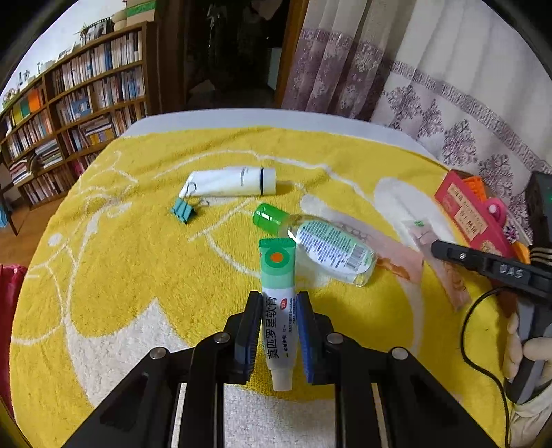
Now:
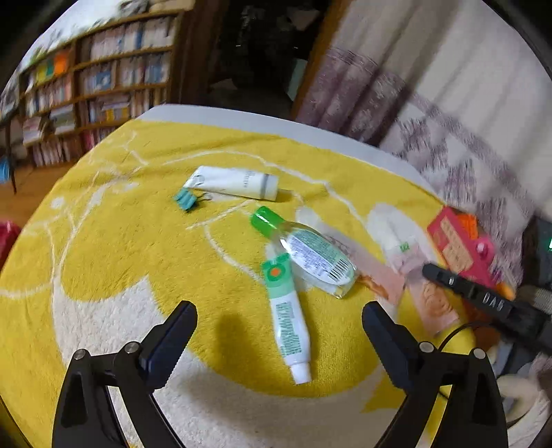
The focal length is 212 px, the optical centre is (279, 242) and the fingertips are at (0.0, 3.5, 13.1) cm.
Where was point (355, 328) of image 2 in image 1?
[380, 315]
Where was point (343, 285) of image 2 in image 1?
[363, 273]
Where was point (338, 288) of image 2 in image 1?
[358, 277]
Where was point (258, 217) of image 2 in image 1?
[261, 216]
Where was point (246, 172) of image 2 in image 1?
[240, 169]
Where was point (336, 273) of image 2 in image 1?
[353, 262]
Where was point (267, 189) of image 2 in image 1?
[264, 184]
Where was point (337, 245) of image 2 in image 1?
[348, 231]
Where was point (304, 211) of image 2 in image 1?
[308, 200]
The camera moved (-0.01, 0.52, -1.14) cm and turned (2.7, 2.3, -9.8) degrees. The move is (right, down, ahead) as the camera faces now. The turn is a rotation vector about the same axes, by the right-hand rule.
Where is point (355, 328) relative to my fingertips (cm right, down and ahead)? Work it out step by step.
Same point in image 1: (380, 315)
Lens distortion: too large to triangulate
Depth by eye: about 15.5 cm
Right of the camera: about 6.2 cm
Down from the camera: about 7.0 cm
Offset = (right, down, depth) - fingertips = (6.2, 7.0, 15.5) - (0.0, 3.5, 13.1) = (6.2, 3.5, 2.4) cm
If I closed now, would that point be between the fingertips? no
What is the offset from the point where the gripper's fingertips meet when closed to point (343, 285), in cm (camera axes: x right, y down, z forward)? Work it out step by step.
Same point in image 1: (363, 273)
Lens distortion: small
With the camera's turn undone = (363, 273) rotated by (-2.7, -2.3, 9.8) degrees = (347, 296)
Parallax in y = 296 - 285 = 11 px
Pixels from centre = 296 - 242 = 54 px
Depth = (focal length * move down - pixels from centre * move ahead) / parallax = (212 * 0.52 - 54 * (-1.14)) / 11 = (110.24 - (-61.56)) / 11 = 171.8 / 11 = 15.6 cm
Right of the camera: about 5.0 cm
Down from the camera: about 3.4 cm
Offset = (right, down, depth) - fingertips = (5.0, 3.4, 15.6) - (0.0, 3.5, 13.1) = (5.0, -0.1, 2.5) cm
If I closed now, would that point be between the fingertips? no
